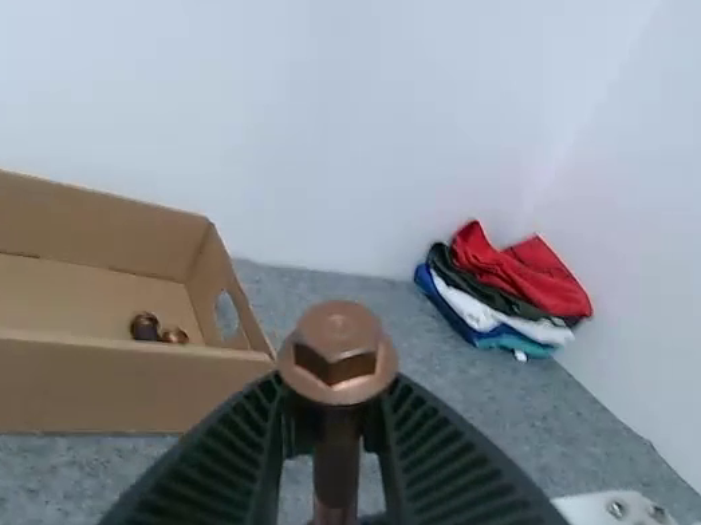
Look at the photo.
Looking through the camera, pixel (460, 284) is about sixty-nine centimetres away.
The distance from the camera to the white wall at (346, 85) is fifty-nine centimetres.
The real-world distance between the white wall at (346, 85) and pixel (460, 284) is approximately twenty-five centimetres.
